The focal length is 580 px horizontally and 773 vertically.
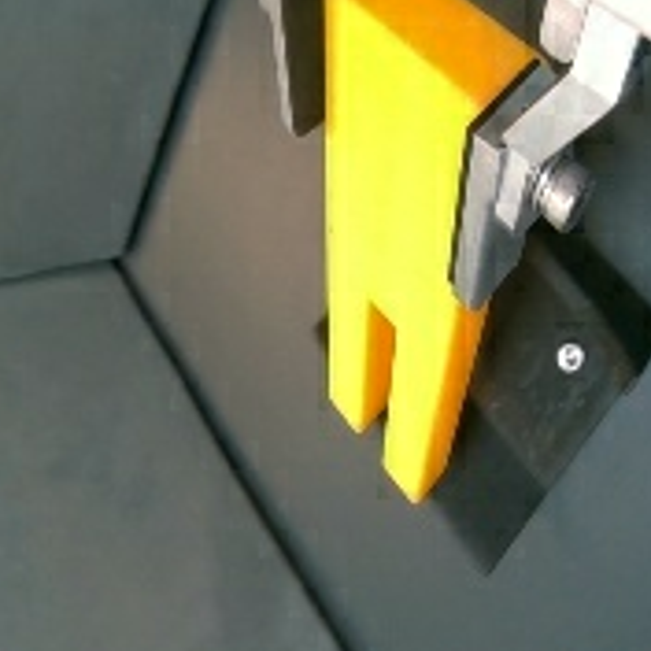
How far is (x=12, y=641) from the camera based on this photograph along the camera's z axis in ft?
1.21

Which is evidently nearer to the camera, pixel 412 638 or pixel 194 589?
pixel 412 638

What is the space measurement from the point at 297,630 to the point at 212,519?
0.07 metres

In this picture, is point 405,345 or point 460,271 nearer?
point 460,271

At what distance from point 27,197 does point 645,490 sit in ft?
1.33

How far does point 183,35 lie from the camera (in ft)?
1.18

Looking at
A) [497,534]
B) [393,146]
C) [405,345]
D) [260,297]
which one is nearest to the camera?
[393,146]

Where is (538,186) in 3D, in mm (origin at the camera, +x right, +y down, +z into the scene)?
(38, -18, 99)

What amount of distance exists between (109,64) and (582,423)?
0.32 metres

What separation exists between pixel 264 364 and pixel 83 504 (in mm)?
139

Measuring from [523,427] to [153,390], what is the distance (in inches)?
10.13

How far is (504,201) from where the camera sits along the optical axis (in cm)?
10.3

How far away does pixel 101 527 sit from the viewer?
0.38 meters

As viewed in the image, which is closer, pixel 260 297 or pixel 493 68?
pixel 493 68

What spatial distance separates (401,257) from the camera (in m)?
0.16

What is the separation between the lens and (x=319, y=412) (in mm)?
345

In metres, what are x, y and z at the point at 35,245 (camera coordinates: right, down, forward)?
(-0.211, -0.044, 0.433)

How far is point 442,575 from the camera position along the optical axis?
12.10 inches

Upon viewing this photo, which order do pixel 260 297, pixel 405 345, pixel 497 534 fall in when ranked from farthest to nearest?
pixel 260 297, pixel 497 534, pixel 405 345

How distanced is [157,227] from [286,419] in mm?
147

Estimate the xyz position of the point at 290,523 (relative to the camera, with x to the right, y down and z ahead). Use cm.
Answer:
(-2.2, 9.4, 37.1)

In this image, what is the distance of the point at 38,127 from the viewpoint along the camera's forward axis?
0.39 m

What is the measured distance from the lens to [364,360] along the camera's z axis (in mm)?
206
